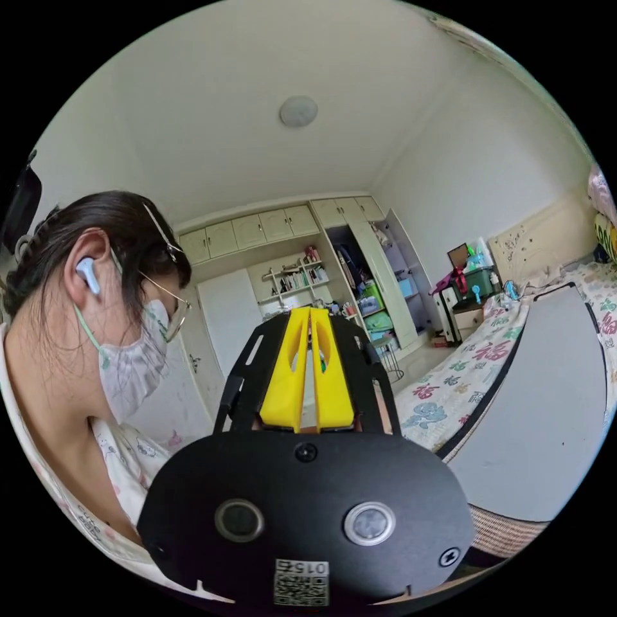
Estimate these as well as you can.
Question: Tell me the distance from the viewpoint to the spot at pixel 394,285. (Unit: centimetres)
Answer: Around 337.1 cm

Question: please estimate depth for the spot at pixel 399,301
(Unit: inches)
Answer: Around 131.4 in

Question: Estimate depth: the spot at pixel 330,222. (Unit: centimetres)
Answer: Around 330.3 cm

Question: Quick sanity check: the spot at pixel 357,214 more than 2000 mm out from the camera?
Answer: Yep

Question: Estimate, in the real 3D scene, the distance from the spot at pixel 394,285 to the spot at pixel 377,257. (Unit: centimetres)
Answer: Around 66.0 cm

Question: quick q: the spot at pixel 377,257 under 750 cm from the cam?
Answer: Yep

